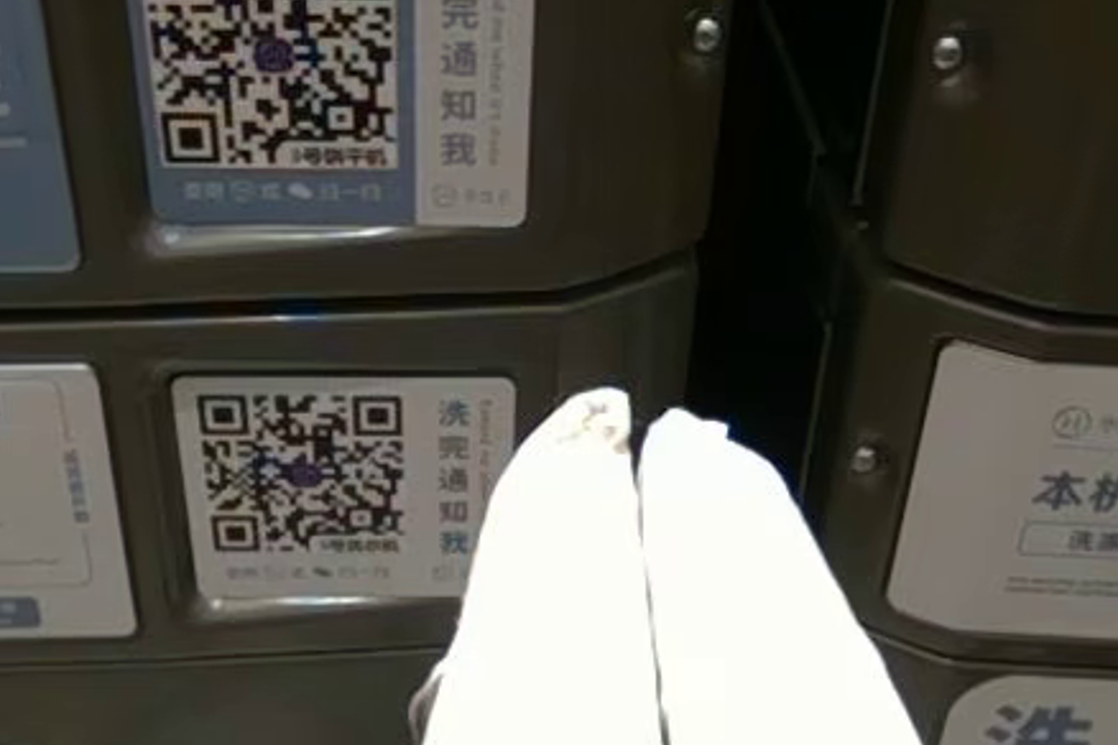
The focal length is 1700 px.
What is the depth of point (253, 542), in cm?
52.1
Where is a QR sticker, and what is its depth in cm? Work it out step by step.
Location: (269, 3)
Edge pixels: (149, 52), (399, 52)
Apparent size = 399 - 149 = 250 px
Real size: about 6.1 cm
Depth = focal length * real size / apparent size = 1700 * 6.1 / 250 = 41.5 cm
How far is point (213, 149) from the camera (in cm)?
43.3
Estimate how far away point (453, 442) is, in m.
0.502
